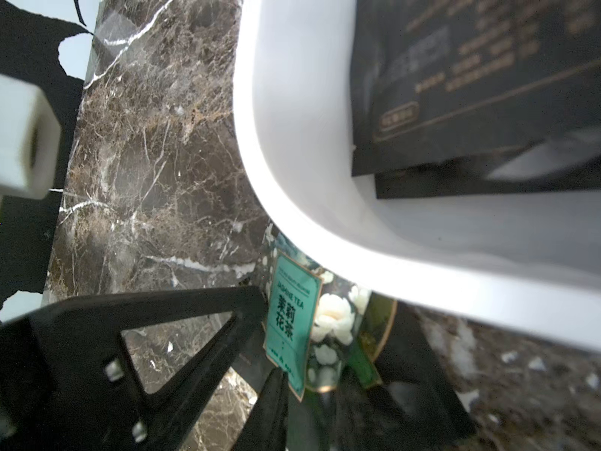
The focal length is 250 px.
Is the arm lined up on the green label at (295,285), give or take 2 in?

Yes.

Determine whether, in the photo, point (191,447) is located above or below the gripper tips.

In the photo, point (191,447) is below the gripper tips.

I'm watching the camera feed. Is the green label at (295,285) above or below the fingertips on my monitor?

In the image, the green label at (295,285) is above the fingertips.

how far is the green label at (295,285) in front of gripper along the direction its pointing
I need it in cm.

That'd be 2.3 cm.

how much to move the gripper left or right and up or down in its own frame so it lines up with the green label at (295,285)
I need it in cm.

Go 0.6 cm to the left and 2.1 cm up.

